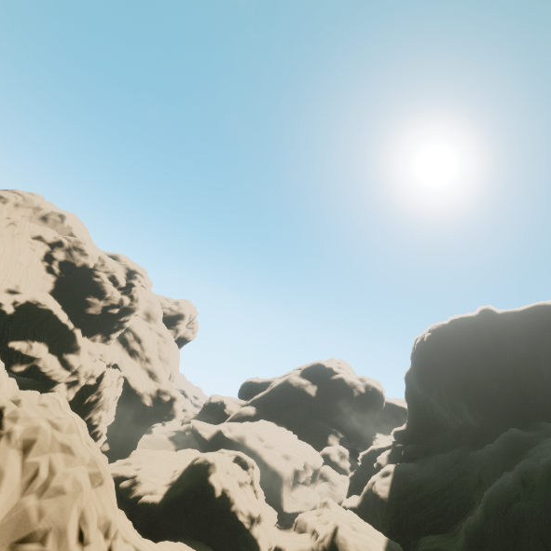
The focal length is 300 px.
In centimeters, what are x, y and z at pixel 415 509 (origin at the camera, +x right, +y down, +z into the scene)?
(1789, 2992, 3886)

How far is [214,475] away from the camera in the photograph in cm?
4138

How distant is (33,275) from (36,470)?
47209mm

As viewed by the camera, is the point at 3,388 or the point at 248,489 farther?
the point at 248,489

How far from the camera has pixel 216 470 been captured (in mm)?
42128

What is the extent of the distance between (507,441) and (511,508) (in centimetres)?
1154

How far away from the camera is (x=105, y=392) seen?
5151 cm

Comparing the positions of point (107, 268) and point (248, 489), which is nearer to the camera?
point (248, 489)

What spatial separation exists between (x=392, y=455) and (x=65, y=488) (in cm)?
5706

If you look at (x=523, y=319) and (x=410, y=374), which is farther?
(x=410, y=374)

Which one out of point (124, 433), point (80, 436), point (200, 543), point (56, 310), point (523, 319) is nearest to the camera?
point (80, 436)

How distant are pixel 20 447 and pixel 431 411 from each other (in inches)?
2354

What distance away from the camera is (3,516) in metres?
10.8

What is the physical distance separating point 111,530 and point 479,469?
1646 inches

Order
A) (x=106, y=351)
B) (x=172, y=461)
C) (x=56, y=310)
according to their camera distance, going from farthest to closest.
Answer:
(x=106, y=351) > (x=172, y=461) > (x=56, y=310)

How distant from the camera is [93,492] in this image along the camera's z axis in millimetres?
12855

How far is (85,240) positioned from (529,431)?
251ft

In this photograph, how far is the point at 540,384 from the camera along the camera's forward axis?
40727mm

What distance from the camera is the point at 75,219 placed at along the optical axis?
247ft

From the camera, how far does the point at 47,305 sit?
47201 millimetres

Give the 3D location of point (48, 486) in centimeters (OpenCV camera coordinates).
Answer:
(-905, 837, 1202)

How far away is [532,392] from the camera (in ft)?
135

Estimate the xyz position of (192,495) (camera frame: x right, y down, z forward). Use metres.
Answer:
(-11.19, 29.60, 40.80)
